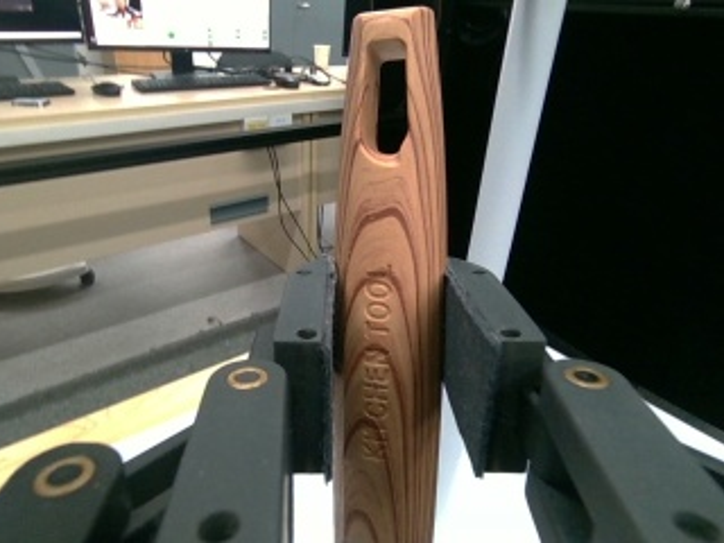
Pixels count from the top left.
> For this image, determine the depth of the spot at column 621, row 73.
~43.3 inches
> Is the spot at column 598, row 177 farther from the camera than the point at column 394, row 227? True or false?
True
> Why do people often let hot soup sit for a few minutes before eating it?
They let it cool so it doesn't burn their mouth.
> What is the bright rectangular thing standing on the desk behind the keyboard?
It is a computer monitor that is switched on.
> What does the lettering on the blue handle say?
The handle is brown, and it says "KITCHEN TOOL".
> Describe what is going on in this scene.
A dark gripper is holding an upright brown handle with a wood-grain pattern between its two padded jaws. Behind it is a desk with monitors, keyboards and a mouse, and the right side of the background is mostly black.
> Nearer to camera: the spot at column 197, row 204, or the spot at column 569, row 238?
The spot at column 569, row 238
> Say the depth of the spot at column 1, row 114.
~44.8 inches
